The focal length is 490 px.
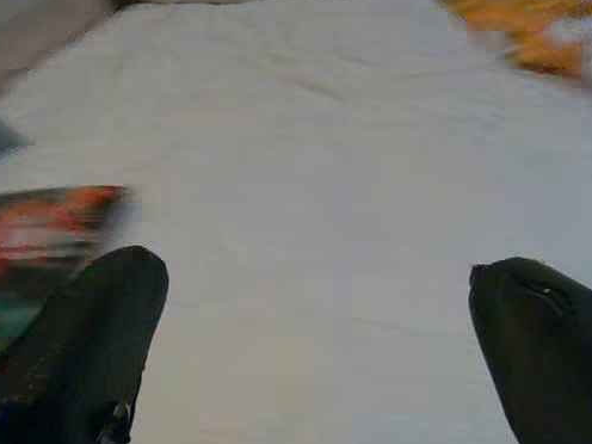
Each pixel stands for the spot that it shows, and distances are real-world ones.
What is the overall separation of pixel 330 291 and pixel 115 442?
0.908 feet

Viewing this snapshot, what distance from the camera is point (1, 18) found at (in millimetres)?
787

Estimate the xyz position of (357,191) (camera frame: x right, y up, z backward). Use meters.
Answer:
(0.055, 0.027, -0.444)

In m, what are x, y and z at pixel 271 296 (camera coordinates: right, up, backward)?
(-0.017, -0.053, -0.342)

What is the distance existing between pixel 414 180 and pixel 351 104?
183 mm

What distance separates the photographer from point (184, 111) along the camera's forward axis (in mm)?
607

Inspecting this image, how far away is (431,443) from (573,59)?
1.751 ft

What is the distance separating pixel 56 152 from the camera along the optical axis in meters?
0.535

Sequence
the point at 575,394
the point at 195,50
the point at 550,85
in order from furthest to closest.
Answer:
the point at 195,50, the point at 550,85, the point at 575,394

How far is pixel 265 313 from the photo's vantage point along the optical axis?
33.0 centimetres

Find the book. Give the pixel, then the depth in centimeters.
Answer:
[0, 253], 38.2 centimeters

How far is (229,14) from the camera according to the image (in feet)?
3.162

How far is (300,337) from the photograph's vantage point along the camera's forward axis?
312 mm

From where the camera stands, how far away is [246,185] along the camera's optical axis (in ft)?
1.514

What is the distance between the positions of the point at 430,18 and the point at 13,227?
29.62 inches

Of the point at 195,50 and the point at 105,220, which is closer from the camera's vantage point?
the point at 105,220

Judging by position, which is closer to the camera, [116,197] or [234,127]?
[116,197]

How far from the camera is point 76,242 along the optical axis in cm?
38.6
